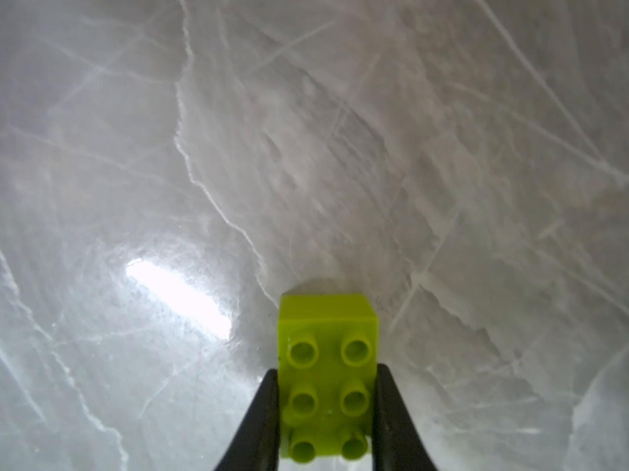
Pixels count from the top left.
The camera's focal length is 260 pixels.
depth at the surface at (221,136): 88mm
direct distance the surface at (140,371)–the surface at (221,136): 88mm
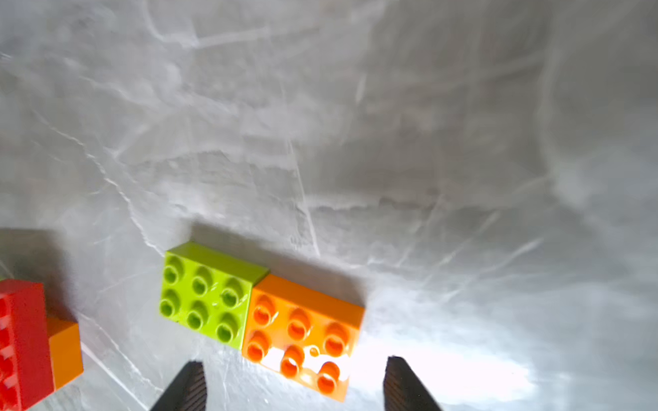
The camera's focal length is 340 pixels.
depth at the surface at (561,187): 134mm
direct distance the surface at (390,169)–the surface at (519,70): 56mm
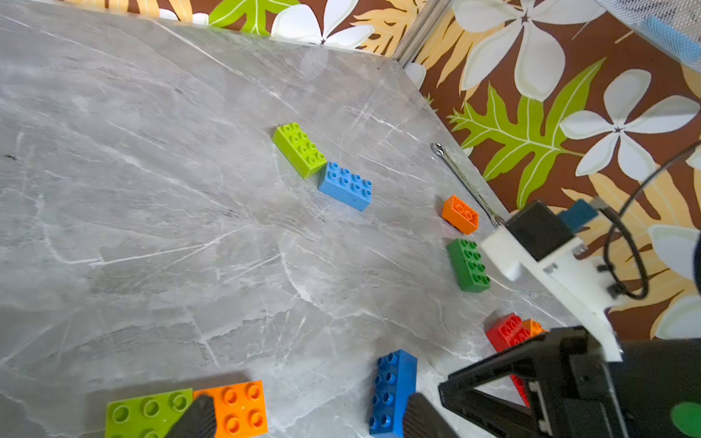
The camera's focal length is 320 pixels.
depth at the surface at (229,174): 322mm
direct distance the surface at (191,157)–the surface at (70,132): 102mm
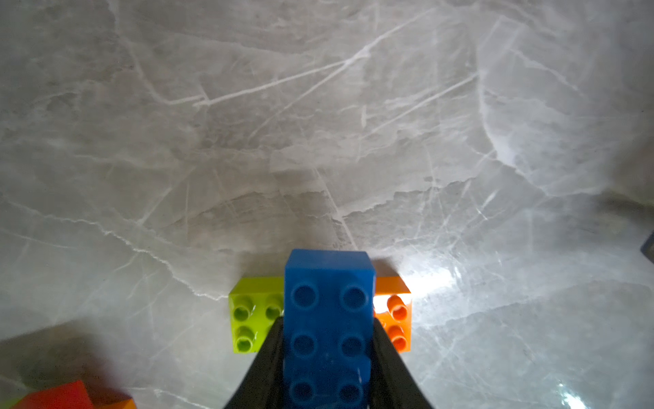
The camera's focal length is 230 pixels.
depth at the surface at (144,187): 130mm
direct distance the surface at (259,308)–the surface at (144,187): 91mm
